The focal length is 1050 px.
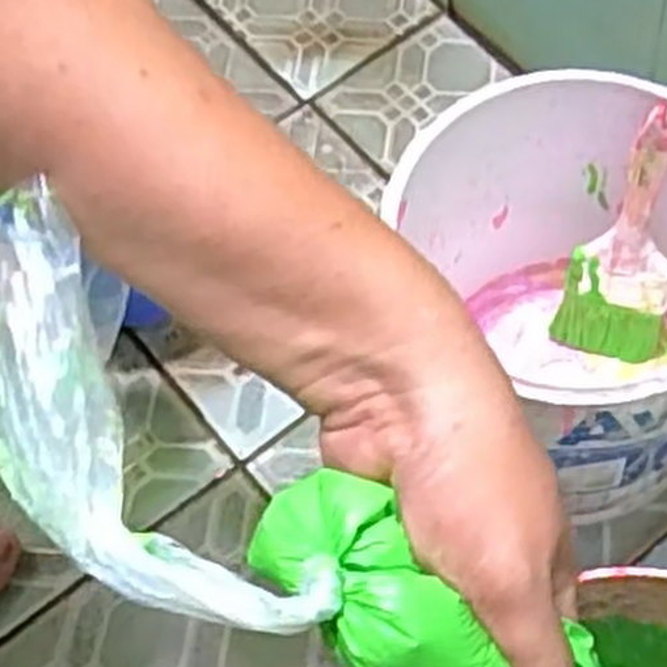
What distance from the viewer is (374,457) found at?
0.323 metres

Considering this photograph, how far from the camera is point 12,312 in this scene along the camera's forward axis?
12.03 inches

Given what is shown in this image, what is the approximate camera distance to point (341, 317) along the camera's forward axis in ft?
1.037

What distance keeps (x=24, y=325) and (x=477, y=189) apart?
34.7 cm

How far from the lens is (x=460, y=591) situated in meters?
0.307

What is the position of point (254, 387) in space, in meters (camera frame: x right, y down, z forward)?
(-0.049, 0.035, 0.691)

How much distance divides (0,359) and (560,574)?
0.583ft

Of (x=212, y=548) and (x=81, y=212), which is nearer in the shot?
(x=81, y=212)

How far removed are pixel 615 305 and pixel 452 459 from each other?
0.342 metres

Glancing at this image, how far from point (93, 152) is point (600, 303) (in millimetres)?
388

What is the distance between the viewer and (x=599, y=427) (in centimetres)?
47.9

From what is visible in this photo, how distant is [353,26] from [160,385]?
0.333 metres

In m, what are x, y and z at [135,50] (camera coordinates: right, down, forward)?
(-0.053, -0.077, 0.304)

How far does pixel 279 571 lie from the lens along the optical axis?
0.314 meters

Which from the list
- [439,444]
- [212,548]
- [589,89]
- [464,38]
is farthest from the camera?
[464,38]

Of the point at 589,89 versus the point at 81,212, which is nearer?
the point at 81,212

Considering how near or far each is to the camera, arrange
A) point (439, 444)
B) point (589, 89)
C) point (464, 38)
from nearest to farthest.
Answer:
point (439, 444) → point (589, 89) → point (464, 38)

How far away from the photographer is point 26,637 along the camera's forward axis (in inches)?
24.65

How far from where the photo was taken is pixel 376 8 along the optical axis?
844 millimetres

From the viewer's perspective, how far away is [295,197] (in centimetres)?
30.9

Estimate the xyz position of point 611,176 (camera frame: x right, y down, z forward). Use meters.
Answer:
(0.159, -0.090, 0.591)

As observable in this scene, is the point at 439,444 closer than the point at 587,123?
Yes

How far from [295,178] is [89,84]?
0.196 ft
